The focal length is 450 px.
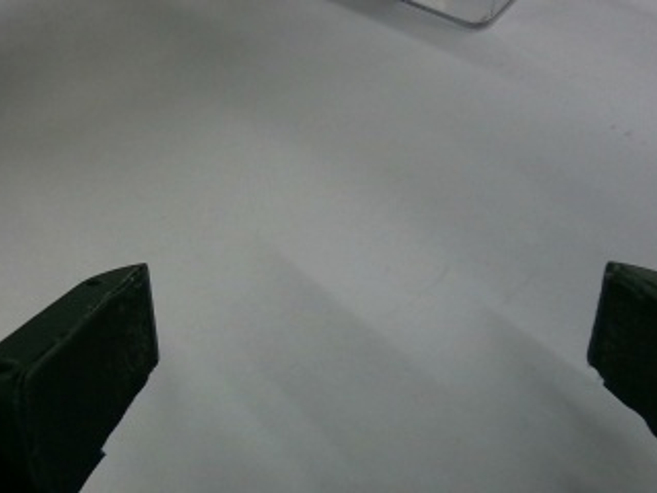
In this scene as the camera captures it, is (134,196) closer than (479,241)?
No

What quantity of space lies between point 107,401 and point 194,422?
0.049m

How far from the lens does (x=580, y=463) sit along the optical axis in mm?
104

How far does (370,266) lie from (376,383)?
0.035 metres

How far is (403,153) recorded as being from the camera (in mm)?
155

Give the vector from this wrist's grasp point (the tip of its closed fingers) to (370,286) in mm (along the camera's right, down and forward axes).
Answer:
(3, 5, 19)

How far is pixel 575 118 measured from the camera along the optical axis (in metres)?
0.154

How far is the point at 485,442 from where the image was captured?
108 millimetres

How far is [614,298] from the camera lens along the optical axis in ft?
0.250

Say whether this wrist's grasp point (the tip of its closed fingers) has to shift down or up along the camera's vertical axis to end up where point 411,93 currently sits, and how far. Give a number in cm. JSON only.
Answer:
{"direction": "up", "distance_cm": 6.4}

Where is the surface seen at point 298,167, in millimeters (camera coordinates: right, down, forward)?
(-10, -28, 157)

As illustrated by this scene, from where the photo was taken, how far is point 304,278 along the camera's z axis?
0.444ft

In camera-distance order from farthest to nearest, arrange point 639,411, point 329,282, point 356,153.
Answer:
point 356,153 > point 329,282 > point 639,411

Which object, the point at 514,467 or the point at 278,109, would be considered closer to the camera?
the point at 514,467

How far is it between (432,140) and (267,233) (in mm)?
66

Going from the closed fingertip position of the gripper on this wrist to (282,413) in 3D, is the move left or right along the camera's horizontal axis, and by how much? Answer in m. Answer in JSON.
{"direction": "left", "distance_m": 0.021}

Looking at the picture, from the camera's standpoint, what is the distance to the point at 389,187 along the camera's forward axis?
0.148 meters

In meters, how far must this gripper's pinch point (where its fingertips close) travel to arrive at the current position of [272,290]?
0.035

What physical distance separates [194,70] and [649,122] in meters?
0.173

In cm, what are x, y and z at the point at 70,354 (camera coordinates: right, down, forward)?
(-3.7, 1.6, 6.4)

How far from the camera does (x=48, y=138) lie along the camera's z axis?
7.01 inches

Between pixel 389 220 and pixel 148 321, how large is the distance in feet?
0.265

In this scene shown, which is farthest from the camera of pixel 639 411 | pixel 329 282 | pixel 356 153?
pixel 356 153

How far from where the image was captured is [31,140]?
0.178 meters

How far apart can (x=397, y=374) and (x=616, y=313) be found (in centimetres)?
5.7

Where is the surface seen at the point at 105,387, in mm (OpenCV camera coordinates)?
(-36, 23, 73)

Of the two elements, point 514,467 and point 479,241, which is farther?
point 479,241
